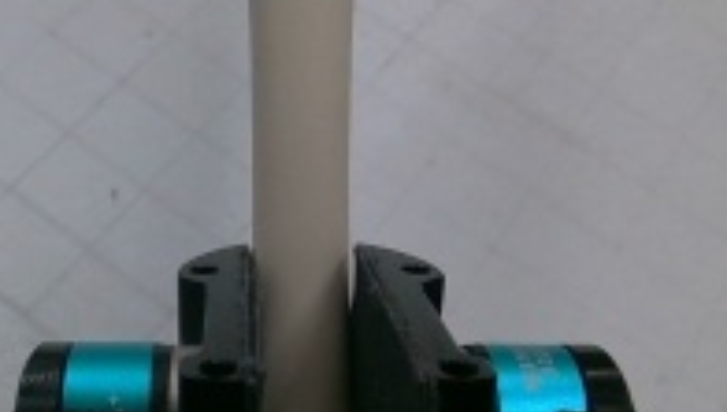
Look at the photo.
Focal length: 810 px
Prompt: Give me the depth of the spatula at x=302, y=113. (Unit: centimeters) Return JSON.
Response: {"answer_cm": 10.1}

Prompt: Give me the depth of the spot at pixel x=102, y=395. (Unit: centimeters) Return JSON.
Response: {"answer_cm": 7.7}

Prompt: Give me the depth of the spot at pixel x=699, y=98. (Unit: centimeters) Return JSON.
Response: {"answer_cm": 23.1}

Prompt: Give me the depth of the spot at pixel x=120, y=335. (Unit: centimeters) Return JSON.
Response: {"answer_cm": 16.2}

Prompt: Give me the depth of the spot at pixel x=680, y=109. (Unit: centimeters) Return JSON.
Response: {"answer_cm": 22.8}

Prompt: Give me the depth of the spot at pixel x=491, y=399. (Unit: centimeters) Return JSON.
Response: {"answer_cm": 7.8}

